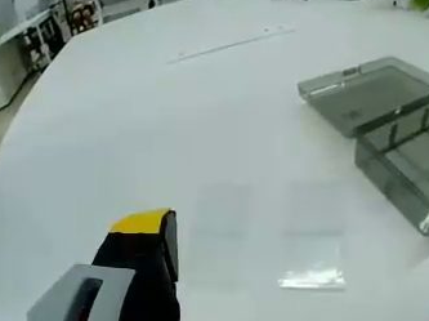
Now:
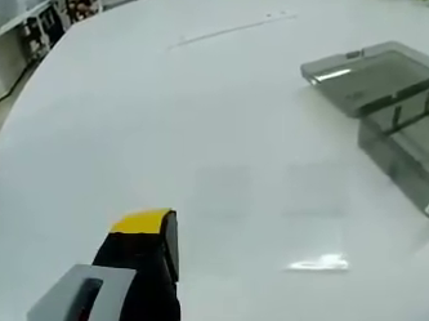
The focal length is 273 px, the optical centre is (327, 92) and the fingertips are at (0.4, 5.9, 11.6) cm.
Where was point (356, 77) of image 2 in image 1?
[353, 95]
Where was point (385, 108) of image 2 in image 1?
[382, 127]
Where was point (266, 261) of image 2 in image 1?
[264, 277]
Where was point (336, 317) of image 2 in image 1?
out of view
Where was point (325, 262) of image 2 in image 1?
[323, 280]
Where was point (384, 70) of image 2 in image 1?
[381, 87]
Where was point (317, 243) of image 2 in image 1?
[315, 261]
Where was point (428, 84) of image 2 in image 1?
[425, 101]
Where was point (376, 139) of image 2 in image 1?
[372, 158]
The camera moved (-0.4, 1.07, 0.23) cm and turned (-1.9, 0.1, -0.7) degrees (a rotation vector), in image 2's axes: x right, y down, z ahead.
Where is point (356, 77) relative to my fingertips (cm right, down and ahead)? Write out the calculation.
In image 1: (353, 95)
Lens distortion: small
With the camera's turn undone = (353, 95) rotated by (1.9, -0.1, 0.7) degrees = (353, 86)
Disparity in y = 86 - 77 = 9 px, too small to triangulate
Depth ~ 32.4 cm
Right of the camera = (x - centre x) * depth / focal length = (356 - 327) * 32.4 / 273 = 3.4 cm
Down from the camera = (y - centre y) * depth / focal length = (77 - 92) * 32.4 / 273 = -1.8 cm
Offset = (right, down, depth) - fingertips = (3.4, -1.8, 32.4) - (0.4, 5.9, 11.6) = (3.0, -7.7, 20.8) cm
If I closed now, would that point be between the fingertips? no
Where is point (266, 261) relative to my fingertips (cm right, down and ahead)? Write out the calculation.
In image 1: (264, 277)
Lens distortion: too large to triangulate
Depth ~ 17.0 cm
Right of the camera ~ -4.5 cm
Down from the camera ~ 12.4 cm
Offset = (right, down, depth) - fingertips = (-4.5, 12.4, 17.0) - (0.4, 5.9, 11.6) = (-4.9, 6.5, 5.4) cm
If I closed now, would that point be between the fingertips? no
